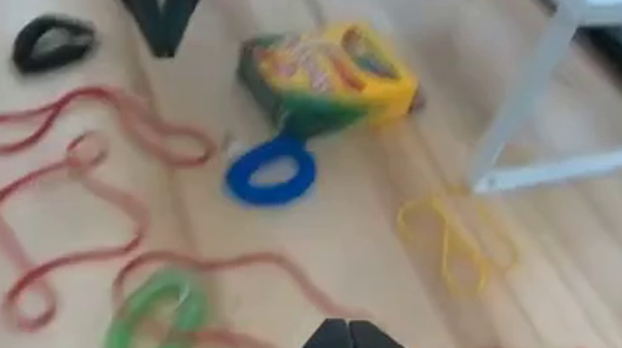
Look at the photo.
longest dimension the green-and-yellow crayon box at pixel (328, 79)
10.4 centimeters.
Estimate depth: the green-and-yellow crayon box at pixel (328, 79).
35.5 centimeters.
